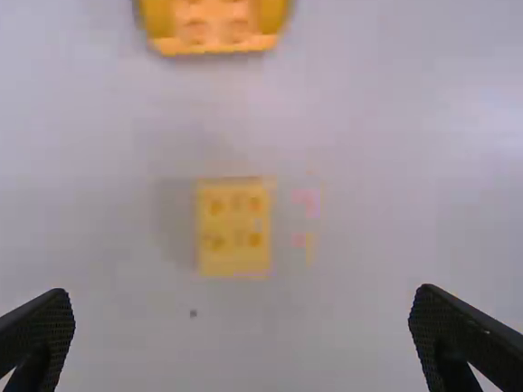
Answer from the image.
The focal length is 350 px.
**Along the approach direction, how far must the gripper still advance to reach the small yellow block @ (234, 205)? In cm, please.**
Counting only the direction the gripper points, the small yellow block @ (234, 205) is ahead of the jaw tips by 6.7cm.

